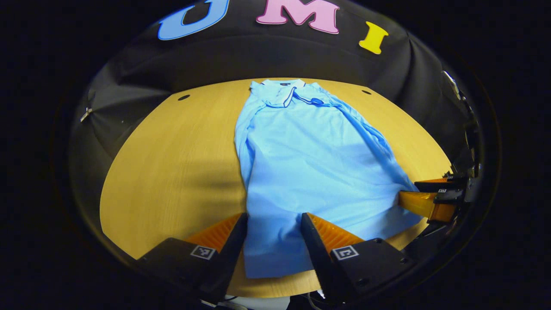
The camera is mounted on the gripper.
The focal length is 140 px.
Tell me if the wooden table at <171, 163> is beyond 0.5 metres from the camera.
no
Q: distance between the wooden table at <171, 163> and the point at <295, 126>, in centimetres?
approximately 23.8 centimetres
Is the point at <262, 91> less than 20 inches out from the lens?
yes
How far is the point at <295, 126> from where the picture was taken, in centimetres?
approximately 25.2 centimetres
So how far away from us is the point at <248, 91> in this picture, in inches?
approximately 15.4 inches
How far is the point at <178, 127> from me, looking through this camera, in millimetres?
approximately 259 millimetres
